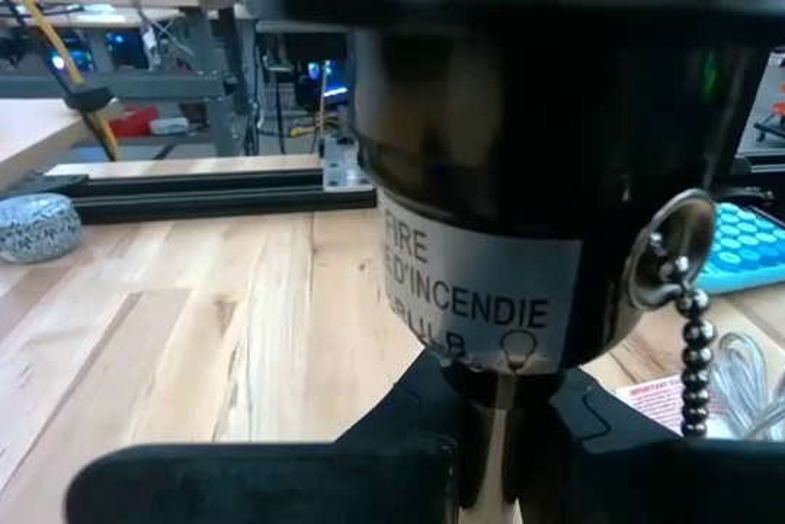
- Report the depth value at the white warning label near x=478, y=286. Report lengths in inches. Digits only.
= 2.4
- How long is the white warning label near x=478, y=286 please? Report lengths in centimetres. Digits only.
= 2.7
